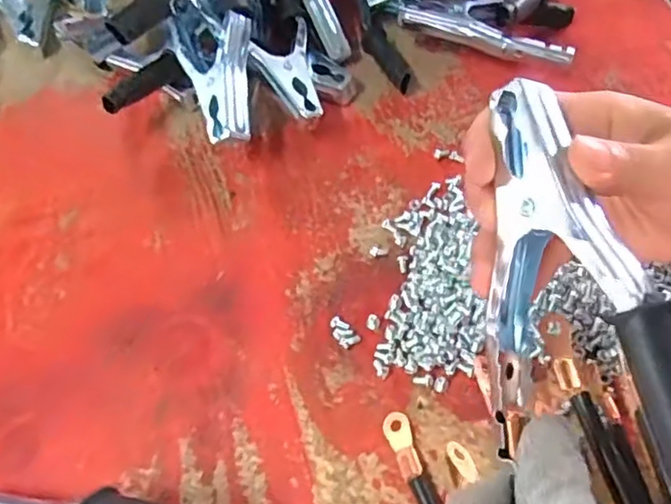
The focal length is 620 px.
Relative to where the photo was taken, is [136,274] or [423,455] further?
[136,274]

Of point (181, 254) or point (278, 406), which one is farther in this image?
point (181, 254)

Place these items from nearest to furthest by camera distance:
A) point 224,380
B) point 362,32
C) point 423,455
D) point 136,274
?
point 423,455
point 224,380
point 136,274
point 362,32

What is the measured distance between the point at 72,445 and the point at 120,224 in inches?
5.66

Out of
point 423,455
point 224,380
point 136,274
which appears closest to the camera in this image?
point 423,455

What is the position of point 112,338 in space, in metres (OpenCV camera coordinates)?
(-0.131, 0.051, 0.404)

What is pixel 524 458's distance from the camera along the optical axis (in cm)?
20.6

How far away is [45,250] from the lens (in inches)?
17.48

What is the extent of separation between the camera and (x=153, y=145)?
477 mm

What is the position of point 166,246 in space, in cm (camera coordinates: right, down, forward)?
(-10.8, -0.5, 43.0)

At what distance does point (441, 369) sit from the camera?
35.4 centimetres

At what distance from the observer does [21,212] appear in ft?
1.52

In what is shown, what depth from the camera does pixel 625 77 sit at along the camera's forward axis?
0.46 meters

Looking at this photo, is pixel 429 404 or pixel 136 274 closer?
pixel 429 404

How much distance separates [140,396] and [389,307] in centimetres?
15.1

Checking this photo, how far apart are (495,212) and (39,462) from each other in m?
0.29

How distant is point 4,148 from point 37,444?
0.766 feet

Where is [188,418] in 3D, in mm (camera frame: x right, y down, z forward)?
(-79, 92, 371)

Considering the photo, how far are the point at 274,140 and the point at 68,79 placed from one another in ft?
0.62

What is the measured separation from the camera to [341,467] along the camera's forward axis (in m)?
0.34

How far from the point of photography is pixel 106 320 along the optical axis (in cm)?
41.1

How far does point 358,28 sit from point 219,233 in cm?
21.0

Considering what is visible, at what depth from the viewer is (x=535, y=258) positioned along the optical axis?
0.22 m
